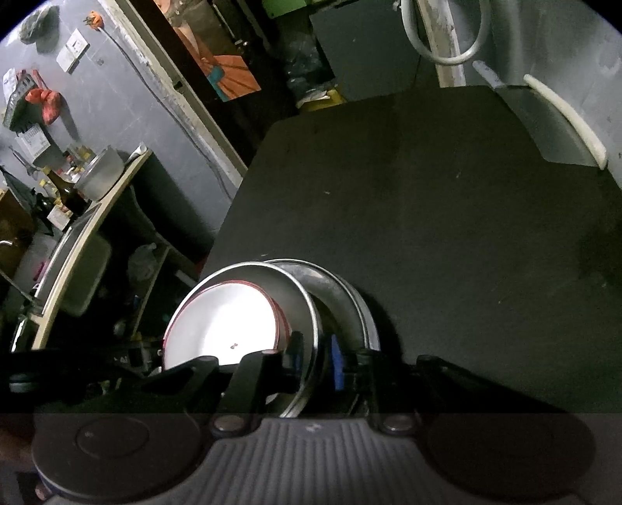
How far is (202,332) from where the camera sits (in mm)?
175

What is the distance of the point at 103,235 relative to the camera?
33.17 inches

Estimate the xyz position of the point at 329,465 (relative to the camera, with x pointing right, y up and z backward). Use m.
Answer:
(0.002, -0.035, -0.042)

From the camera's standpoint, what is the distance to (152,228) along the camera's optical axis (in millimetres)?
1035

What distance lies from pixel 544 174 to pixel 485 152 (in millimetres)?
75

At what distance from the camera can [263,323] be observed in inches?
6.13

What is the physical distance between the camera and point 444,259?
226mm

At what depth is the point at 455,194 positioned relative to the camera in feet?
0.841

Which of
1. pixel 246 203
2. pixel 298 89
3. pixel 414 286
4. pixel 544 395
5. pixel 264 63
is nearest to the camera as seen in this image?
pixel 544 395

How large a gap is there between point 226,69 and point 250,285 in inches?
65.71

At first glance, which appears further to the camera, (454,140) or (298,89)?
(298,89)

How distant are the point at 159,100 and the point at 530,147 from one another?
919mm

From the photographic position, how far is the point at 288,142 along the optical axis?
0.430 meters

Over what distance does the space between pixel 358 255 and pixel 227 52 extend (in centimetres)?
156.4

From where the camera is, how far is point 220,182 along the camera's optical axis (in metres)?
0.963

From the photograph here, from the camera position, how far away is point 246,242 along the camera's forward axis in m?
0.331

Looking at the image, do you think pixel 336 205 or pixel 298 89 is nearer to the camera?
pixel 336 205

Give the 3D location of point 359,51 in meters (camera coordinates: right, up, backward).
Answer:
(0.151, 0.762, -0.792)

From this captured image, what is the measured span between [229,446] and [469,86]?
52.1cm

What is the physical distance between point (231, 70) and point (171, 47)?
836 mm

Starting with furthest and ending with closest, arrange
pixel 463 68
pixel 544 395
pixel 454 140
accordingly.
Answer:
pixel 463 68
pixel 454 140
pixel 544 395

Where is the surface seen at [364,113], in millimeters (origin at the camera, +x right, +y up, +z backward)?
(75, 242, -399)
